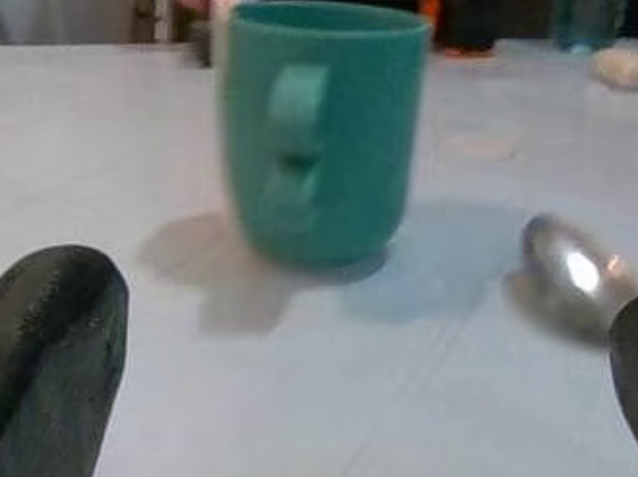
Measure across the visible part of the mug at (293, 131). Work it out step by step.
Physical size: about 7.3 cm
Edge pixels: (221, 122), (413, 148)
Apparent size = sqrt((413 - 221)^2 + (148 - 122)^2) = 194 px
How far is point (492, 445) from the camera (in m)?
0.220
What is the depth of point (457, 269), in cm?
32.1
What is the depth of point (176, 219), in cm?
35.9
